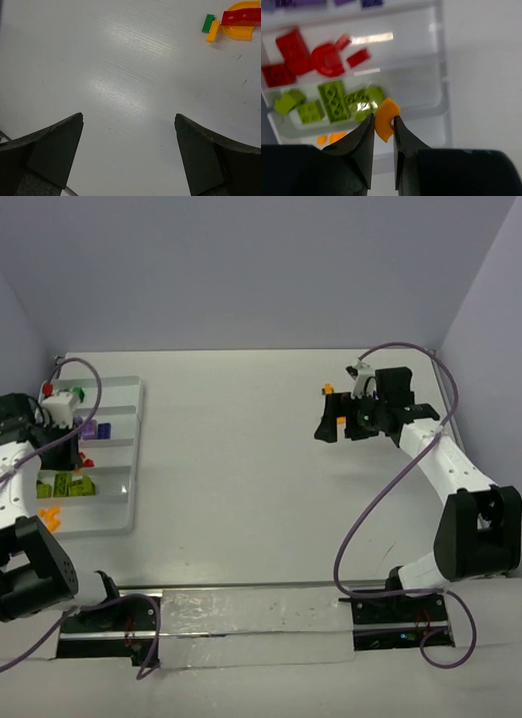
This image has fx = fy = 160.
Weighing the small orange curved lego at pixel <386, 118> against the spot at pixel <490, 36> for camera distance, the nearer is the small orange curved lego at pixel <386, 118>.
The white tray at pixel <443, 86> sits 25.7 cm from the camera.
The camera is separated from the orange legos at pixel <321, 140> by 26.6 cm.
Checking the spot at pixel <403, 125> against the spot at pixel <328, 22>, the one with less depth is the spot at pixel <403, 125>.
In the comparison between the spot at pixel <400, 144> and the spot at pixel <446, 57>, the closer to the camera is the spot at pixel <400, 144>.
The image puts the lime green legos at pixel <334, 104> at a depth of 23.8 cm.
